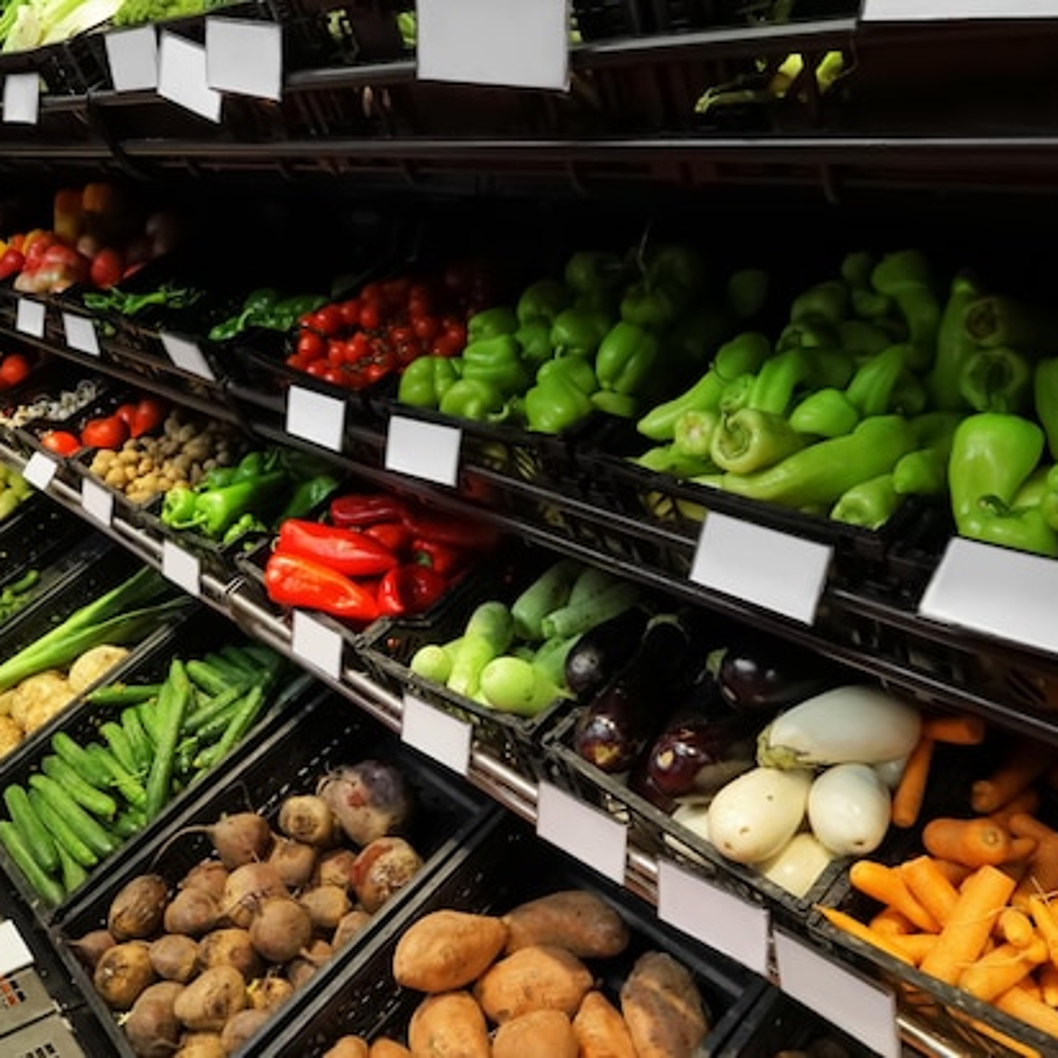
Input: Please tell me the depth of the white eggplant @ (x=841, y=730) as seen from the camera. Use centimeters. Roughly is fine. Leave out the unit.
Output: 128
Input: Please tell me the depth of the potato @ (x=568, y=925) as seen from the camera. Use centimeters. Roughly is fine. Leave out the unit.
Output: 161
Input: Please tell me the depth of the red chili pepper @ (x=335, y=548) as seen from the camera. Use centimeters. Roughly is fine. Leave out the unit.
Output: 173
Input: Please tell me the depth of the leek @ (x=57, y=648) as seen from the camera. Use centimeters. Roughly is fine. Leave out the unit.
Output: 230
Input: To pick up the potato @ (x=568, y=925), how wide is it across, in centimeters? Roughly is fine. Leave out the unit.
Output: 6
